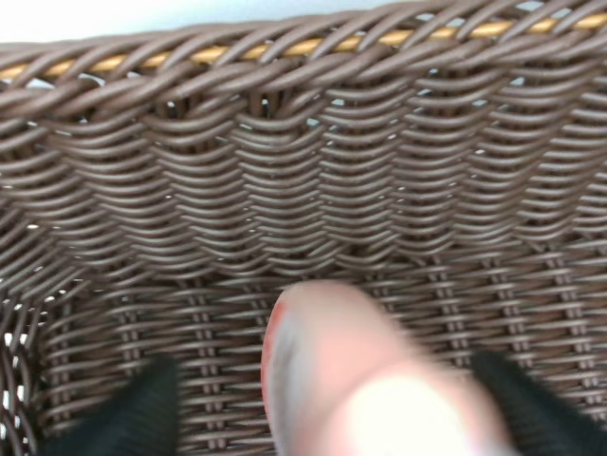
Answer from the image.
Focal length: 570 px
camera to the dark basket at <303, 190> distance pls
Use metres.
Maybe 0.161 metres.

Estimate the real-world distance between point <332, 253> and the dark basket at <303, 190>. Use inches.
I'd say 1.3 inches.

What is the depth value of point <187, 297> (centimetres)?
The depth is 18.8 centimetres.

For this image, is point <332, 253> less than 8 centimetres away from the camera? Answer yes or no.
no

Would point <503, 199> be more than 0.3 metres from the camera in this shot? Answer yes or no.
no

